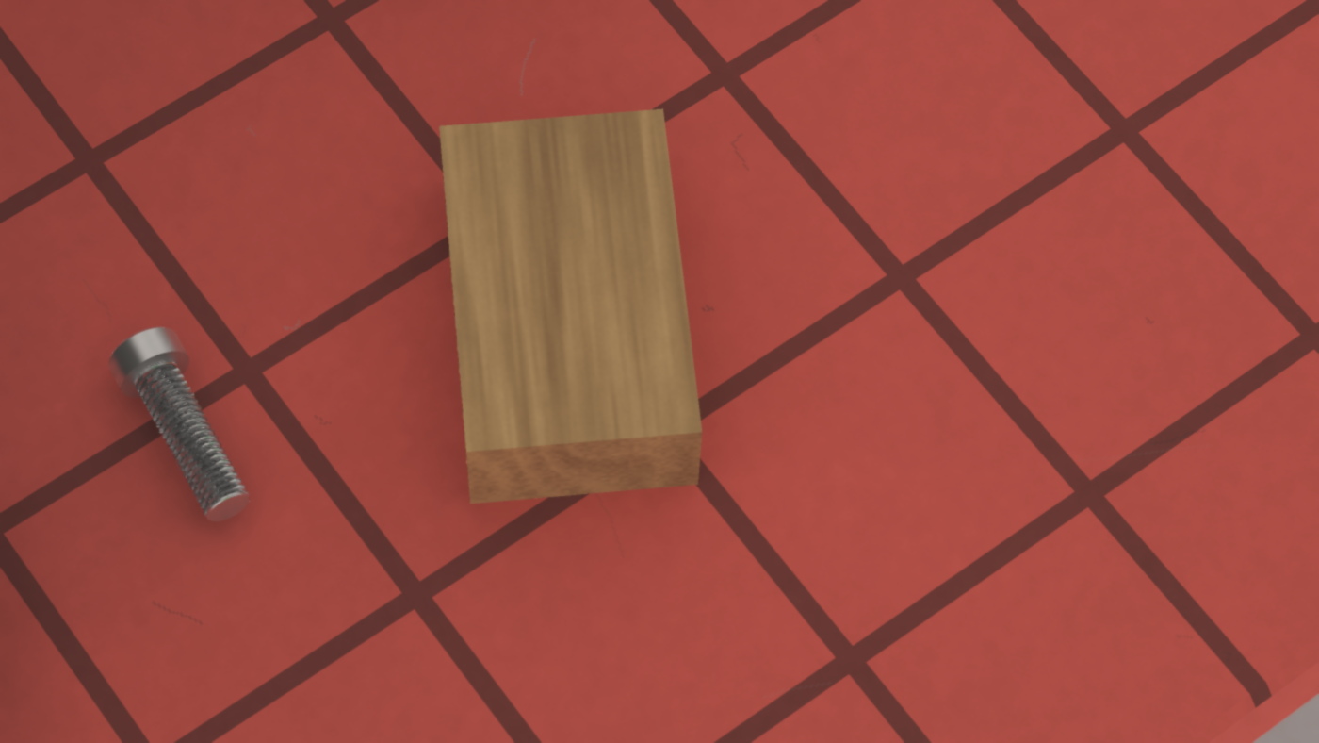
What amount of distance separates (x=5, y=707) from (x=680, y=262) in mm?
130

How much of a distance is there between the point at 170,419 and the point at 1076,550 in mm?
150

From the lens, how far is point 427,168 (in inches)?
21.35

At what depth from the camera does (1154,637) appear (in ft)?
1.660

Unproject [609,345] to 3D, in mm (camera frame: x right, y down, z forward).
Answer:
(-8, -4, 505)

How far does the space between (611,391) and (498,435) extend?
0.78 inches

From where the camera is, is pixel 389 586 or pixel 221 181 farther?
pixel 221 181

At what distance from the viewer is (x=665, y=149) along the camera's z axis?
0.522m

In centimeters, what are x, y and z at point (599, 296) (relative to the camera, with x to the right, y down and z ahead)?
(-1.0, -1.2, 50.9)

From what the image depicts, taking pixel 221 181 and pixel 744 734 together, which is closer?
pixel 744 734

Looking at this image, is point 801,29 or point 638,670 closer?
point 638,670

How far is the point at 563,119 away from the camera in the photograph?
52.4cm

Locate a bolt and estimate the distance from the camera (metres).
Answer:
[179,417], 0.509 metres

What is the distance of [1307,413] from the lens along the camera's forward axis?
0.525 meters

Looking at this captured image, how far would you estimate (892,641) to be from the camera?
50.4 cm

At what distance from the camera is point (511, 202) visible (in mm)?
517

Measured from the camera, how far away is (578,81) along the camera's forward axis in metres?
0.551

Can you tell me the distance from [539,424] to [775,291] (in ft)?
0.186
